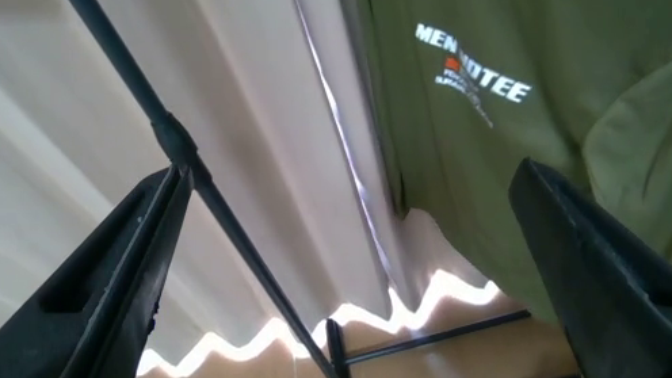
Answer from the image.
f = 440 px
**Question:** Measure how far the point at [519, 142] and the point at [626, 65] are from each other. Give it in centimetres.
**Answer:** roughly 12.1 cm

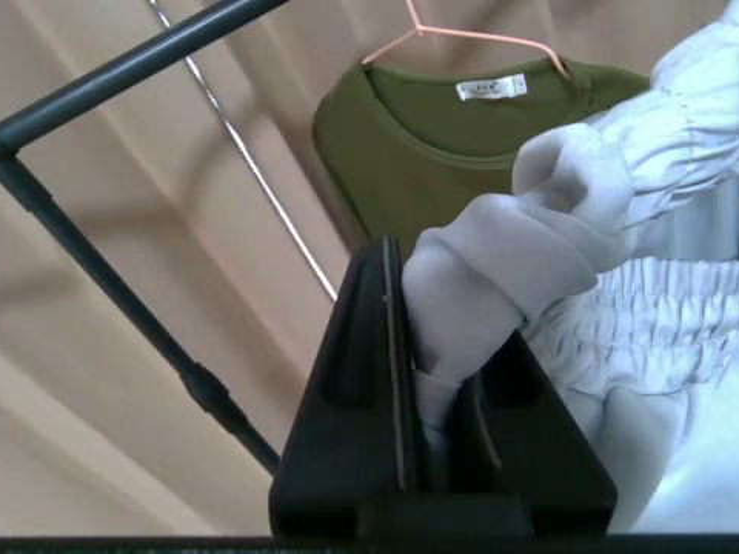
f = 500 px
**Question:** Measure how far the point at [237, 159] and the point at [196, 520] are from each other. Give it in centimetres.
**Answer:** roughly 65.3 cm

